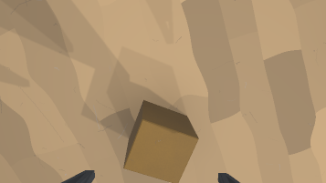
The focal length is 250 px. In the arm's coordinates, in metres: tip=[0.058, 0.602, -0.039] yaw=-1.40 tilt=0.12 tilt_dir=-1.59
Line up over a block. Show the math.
Block: pixel (160, 143)
Spot straight below the gripper: (154, 152)
Offset right in the picture ≈ 0.004 m
Offset up in the picture ≈ 0.005 m
Picture right, in the arm's axes = (cos(yaw), sin(yaw)) = (cos(-1.40), sin(-1.40)) = (0.170, -0.985)
Picture up, in the arm's axes = (-sin(yaw), cos(yaw)) = (0.985, 0.170)
Move = offset right × picture right + offset up × picture up = 0.004 × (0.170, -0.985) + 0.005 × (0.985, 0.170) = (0.006, -0.003) m
New position = tip + move = (0.058, 0.602) + (0.006, -0.003) = (0.064, 0.599) m
Distance to move = √(0.006² + (-0.003)²) = 0.007 m
Lined up before moving (within 0.02 m)? 0.007 < 0.02, so yes
